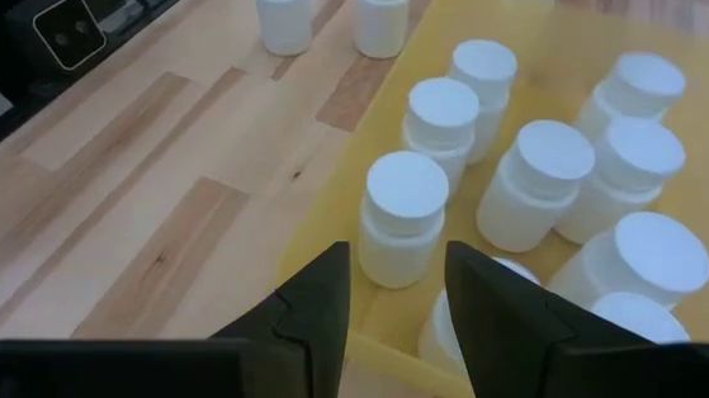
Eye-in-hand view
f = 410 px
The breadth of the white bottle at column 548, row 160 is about 38 mm.
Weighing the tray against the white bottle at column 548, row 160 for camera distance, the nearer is the white bottle.
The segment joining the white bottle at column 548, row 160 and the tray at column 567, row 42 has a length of 145 mm.
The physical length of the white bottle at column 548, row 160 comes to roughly 74 mm.
